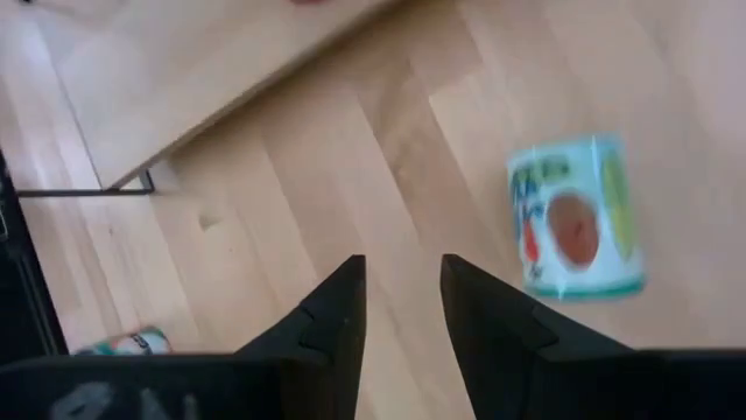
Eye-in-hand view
If this photo were converted to a disparity image with closer points shown lighter, which would be darker, the tall chicken soup can at (x=576, y=233) or the green-and-red labelled can at (x=143, y=343)? Answer: the green-and-red labelled can
Suppose a hand presses on the camera-view left side of the green-and-red labelled can at (x=143, y=343) and shoves it sideways; will the green-and-red labelled can at (x=143, y=343) go away from the gripper or toward the gripper? Answer: toward the gripper
Suppose a laser rangefinder on the camera measures both. Which reflection returns later, the tall chicken soup can at (x=576, y=233) or the green-and-red labelled can at (x=143, y=343)? Answer: the green-and-red labelled can
If this photo were mirrored left-to-right, would the tall chicken soup can at (x=576, y=233) then appear to the right of the green-and-red labelled can at (x=143, y=343)? Answer: no
For the tall chicken soup can at (x=576, y=233) to come early in a sideways sweep across the picture, which side should the sweep start on, right or left? Answer: right
